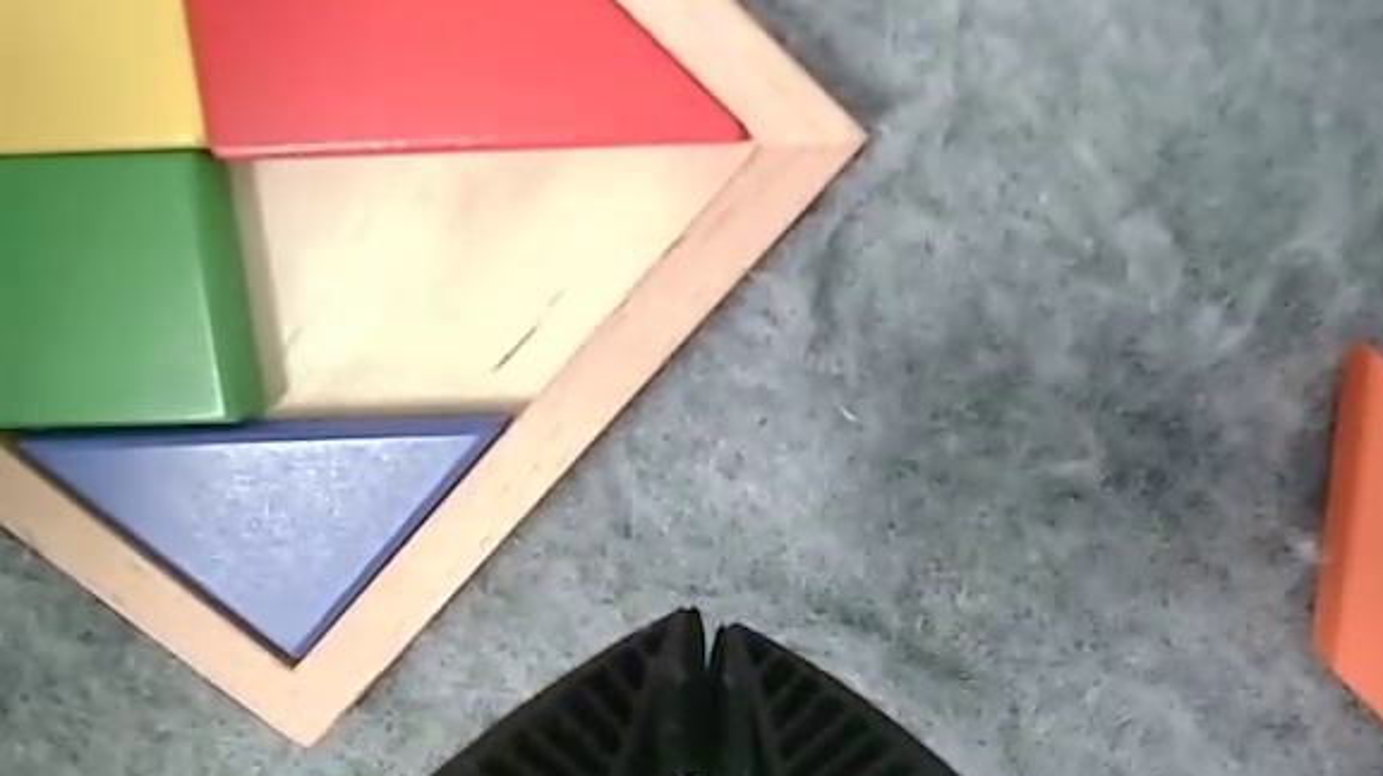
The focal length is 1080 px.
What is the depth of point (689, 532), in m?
0.16
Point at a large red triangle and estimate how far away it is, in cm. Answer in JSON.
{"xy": [353, 25], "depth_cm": 13.4}
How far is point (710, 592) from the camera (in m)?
0.16
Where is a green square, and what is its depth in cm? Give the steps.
Position in the image: (125, 310)
Opposite edges: (124, 153), (132, 421)
Size in the image = √((132 - 124)² + (421 - 153)²) = 268 px
Physical size ≈ 3.5 cm
Depth = focal length × physical size / size in the image = 1080 × 3.5 / 268 = 14.1 cm
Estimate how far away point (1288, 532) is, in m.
0.16
